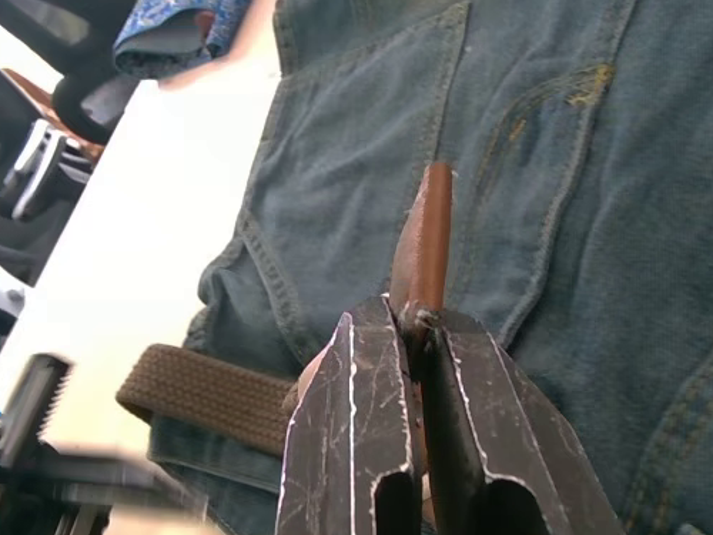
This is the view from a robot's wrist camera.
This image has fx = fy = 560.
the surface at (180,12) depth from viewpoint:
0.52 metres
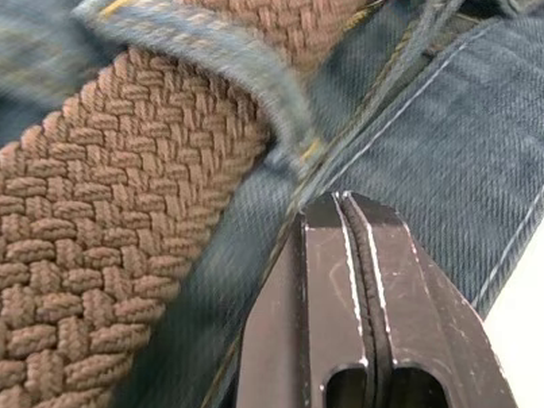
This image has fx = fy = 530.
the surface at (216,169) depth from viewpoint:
0.10 metres
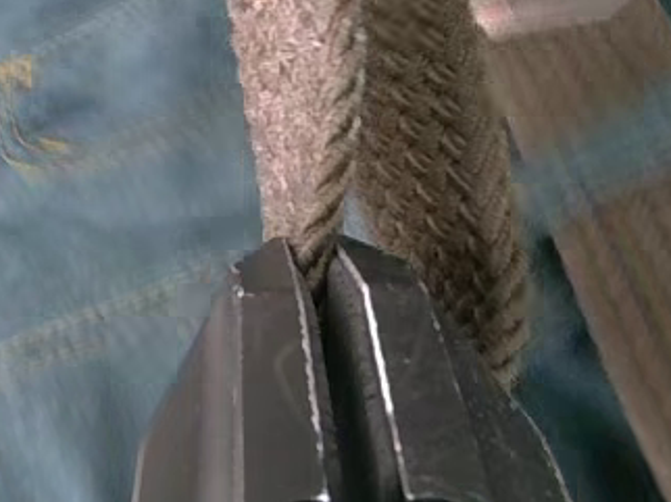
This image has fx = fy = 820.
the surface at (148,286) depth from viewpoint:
0.18 metres
